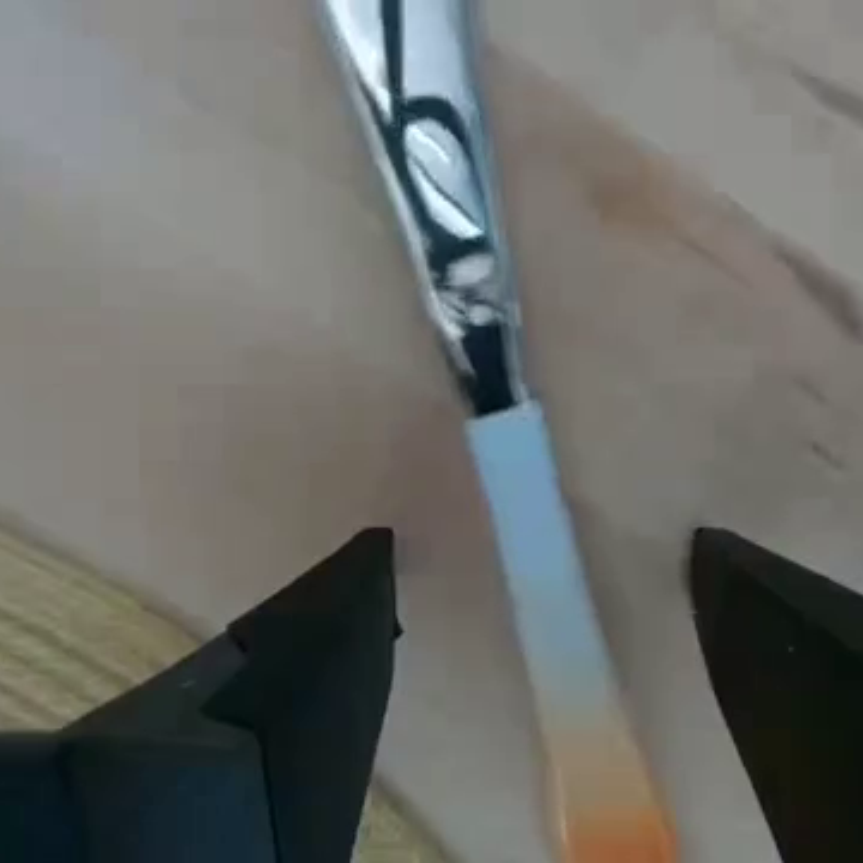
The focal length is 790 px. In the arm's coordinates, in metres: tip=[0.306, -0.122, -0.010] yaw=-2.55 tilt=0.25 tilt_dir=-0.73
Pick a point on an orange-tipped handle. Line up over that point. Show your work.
Orange-tipped handle: pixel (521, 552)
Going straight down, the gripper lands at: (556, 568)
Offset right in the picture ≈ -0.005 m
Offset up in the picture ≈ 0.002 m
Picture right, in the arm's axes = (cos(yaw), sin(yaw)) = (cos(-2.55), sin(-2.55)) = (-0.830, -0.558)
Picture up, in the arm's axes = (-sin(yaw), cos(yaw)) = (0.558, -0.830)
Move = offset right × picture right + offset up × picture up = -0.005 × (-0.830, -0.558) + 0.002 × (0.558, -0.830) = (0.005, 0.001) m
Goal = tip + move = (0.306, -0.122) + (0.005, 0.001) = (0.311, -0.121) m
Distance to move = √(0.005² + 0.001²) = 0.005 m
Lined up before the move (within 0.02 m)? 0.005 < 0.02, so yes
